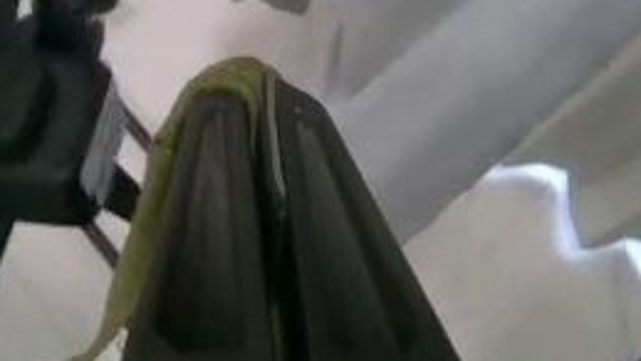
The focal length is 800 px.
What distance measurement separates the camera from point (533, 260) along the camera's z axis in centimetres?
128.3

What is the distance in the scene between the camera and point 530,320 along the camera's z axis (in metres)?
1.224

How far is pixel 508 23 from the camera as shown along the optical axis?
35.1cm

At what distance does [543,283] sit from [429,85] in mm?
936

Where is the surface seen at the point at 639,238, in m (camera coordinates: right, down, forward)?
(0.482, 0.084, 1.335)

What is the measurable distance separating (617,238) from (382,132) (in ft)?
3.273

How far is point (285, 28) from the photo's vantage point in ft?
4.199

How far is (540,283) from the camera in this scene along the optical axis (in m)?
1.269

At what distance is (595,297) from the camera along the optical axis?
130.7 cm

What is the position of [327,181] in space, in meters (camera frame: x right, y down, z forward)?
(0.001, 0.000, 0.103)

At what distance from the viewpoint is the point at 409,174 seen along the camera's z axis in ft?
1.415

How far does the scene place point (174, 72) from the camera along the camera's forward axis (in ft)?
3.750

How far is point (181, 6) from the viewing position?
3.943 feet

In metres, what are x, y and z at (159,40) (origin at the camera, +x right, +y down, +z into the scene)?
(-0.237, -0.208, 1.152)
